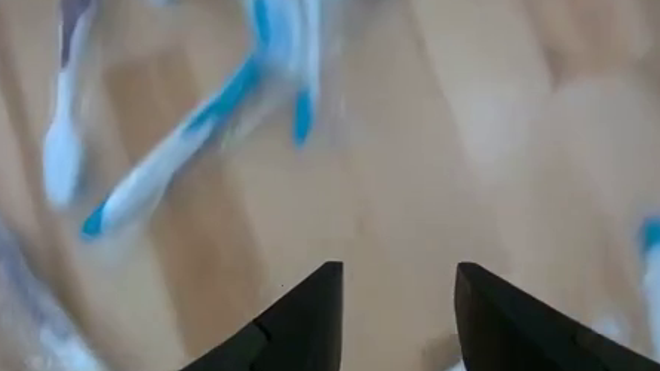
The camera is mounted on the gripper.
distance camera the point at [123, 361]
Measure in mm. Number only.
194

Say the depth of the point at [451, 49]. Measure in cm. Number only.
19.7

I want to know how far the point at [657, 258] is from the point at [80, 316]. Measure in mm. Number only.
230

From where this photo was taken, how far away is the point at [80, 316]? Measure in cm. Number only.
19.8

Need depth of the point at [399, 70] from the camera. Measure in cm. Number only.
19.8

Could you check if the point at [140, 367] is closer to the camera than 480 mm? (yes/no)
Yes.

